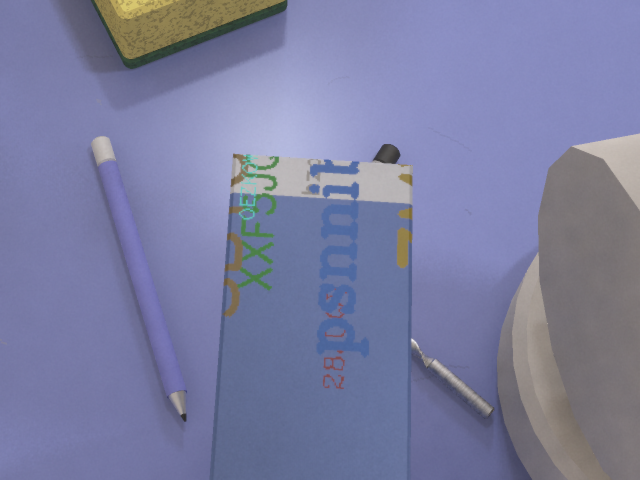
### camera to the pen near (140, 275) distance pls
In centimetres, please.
46.6 cm

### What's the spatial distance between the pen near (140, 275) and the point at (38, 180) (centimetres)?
5.6 cm

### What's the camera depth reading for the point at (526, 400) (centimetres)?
43.0 cm

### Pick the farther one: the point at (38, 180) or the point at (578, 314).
the point at (38, 180)

